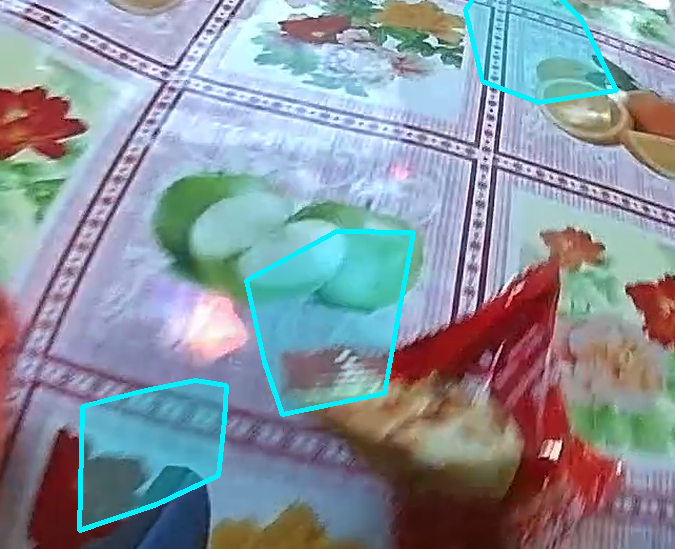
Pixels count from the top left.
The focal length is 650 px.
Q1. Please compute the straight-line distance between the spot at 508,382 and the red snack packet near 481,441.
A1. Roughly 0.7 inches in a straight line.

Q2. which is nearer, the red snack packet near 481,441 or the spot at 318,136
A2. I'd say the red snack packet near 481,441.

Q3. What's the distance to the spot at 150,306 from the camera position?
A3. Roughly 7.1 inches from the viewpoint.

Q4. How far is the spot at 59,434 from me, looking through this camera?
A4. It's roughly 6.1 inches from the lens.

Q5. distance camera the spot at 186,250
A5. 7.5 inches or so.

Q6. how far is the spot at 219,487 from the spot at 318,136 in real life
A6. Best guess: 5.0 inches.

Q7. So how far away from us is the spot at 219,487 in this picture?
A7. The camera is 6.1 inches from the spot at 219,487.

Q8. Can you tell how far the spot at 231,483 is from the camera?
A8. The spot at 231,483 sits about 6.1 inches away.

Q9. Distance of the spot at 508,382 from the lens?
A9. Approximately 5.2 inches.

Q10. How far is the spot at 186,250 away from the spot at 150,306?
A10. It comes to 0.8 inches.

